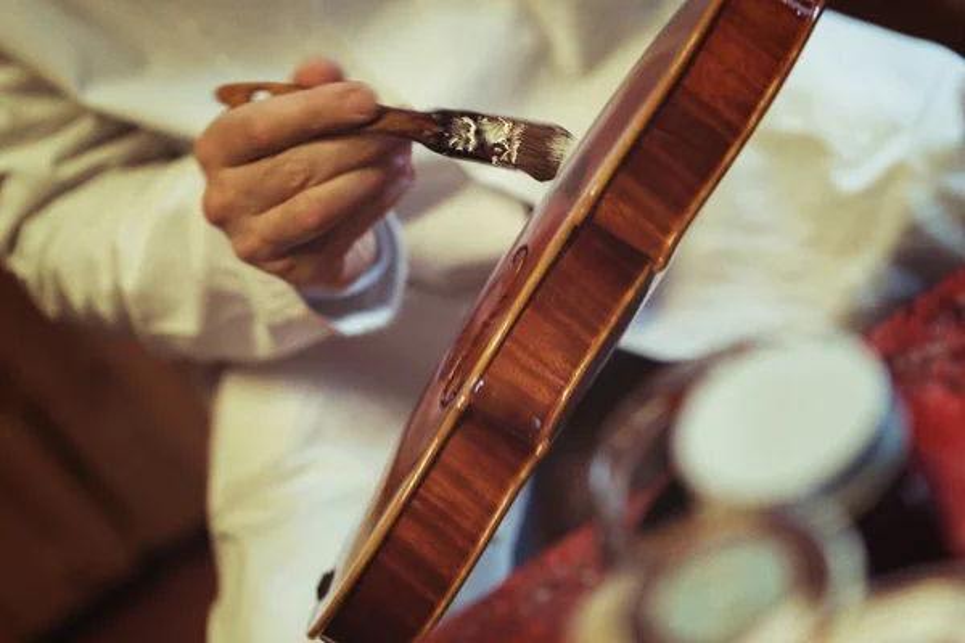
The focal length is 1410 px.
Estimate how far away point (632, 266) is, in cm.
58.8
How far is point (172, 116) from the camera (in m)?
0.933
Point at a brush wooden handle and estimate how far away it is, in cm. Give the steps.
Pixel: (378, 126)
Edge pixels: (219, 87), (438, 129)
Span in the image = √((438 - 219)² + (129 - 87)²) = 223 px
Actual span ≈ 10.5 cm
Depth = focal length · actual span / span in the image = 1410 · 10.5 / 223 = 66.4 cm
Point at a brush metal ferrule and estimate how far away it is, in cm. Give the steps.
Pixel: (484, 137)
Edge pixels: (444, 127), (518, 147)
Span in the image = √((518 - 444)² + (147 - 127)²) = 77 px
Actual span ≈ 3.5 cm
Depth = focal length · actual span / span in the image = 1410 · 3.5 / 77 = 64.1 cm
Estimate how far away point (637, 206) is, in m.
0.579
